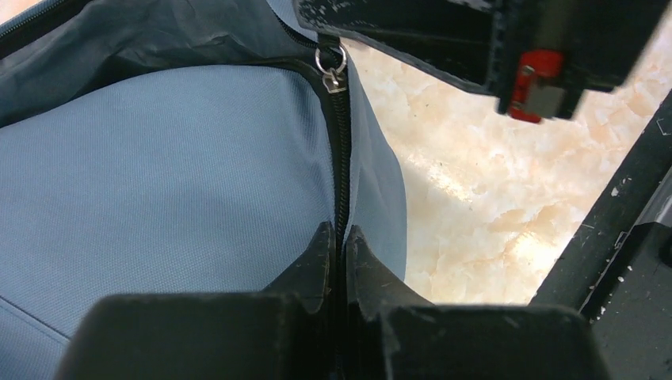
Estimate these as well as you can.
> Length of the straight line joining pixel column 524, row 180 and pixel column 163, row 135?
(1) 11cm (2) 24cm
(2)
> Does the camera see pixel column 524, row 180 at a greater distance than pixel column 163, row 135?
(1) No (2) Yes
(2)
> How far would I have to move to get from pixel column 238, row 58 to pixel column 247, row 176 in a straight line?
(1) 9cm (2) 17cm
(1)
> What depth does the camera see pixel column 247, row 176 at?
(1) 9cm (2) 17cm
(2)
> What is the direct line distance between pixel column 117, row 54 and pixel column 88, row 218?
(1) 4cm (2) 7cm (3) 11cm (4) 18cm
(3)
